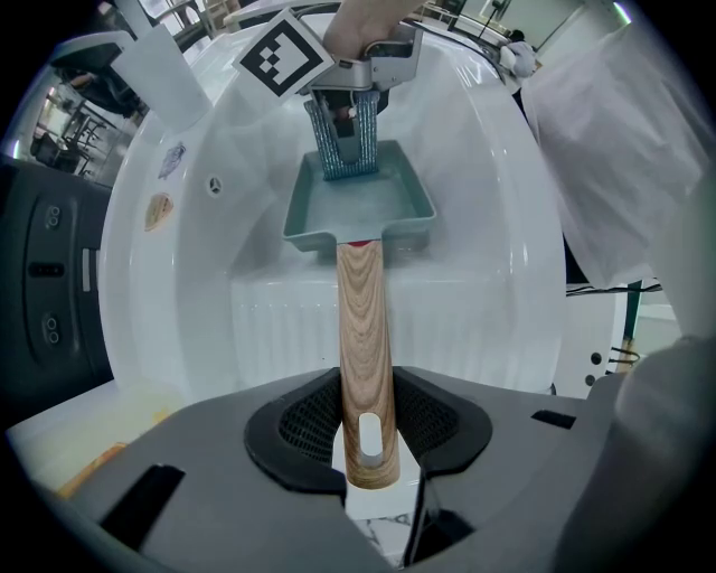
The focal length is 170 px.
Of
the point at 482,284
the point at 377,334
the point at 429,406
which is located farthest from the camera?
the point at 482,284

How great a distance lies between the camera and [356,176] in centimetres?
22.9

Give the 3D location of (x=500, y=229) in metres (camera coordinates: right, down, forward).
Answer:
(0.171, -0.070, 0.169)

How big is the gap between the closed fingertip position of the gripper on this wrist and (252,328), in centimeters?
12.9

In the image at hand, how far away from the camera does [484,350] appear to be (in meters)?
0.144

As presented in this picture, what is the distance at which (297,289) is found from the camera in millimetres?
166

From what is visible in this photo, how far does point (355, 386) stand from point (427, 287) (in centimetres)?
11.7

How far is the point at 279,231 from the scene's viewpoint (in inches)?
8.61

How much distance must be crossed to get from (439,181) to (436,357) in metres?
0.221

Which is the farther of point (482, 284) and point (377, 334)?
point (482, 284)

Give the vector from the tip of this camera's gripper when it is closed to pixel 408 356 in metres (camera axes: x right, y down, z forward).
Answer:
(0.036, 0.013, 0.040)

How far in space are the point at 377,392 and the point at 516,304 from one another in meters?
0.179

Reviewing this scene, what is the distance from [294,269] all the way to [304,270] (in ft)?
0.042

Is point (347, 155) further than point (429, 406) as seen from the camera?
Yes

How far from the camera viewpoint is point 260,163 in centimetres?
20.5

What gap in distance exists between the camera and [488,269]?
166mm

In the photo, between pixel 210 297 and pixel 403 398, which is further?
pixel 210 297

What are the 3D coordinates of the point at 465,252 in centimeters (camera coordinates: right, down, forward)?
(11.8, -3.9, 17.4)

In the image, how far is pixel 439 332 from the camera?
153mm

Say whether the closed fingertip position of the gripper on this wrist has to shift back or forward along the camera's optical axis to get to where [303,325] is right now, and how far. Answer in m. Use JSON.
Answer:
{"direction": "forward", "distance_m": 0.046}

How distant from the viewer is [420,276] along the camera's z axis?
0.557 ft

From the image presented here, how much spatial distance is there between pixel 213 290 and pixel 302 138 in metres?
0.314

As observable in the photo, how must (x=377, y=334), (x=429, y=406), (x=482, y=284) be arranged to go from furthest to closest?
(x=482, y=284) → (x=377, y=334) → (x=429, y=406)

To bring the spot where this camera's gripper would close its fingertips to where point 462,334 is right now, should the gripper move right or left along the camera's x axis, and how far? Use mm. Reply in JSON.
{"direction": "right", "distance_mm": 92}

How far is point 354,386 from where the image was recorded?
9.8 centimetres

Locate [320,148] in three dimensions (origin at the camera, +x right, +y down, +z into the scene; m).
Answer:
(-0.056, -0.187, 0.188)

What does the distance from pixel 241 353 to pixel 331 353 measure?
0.322ft
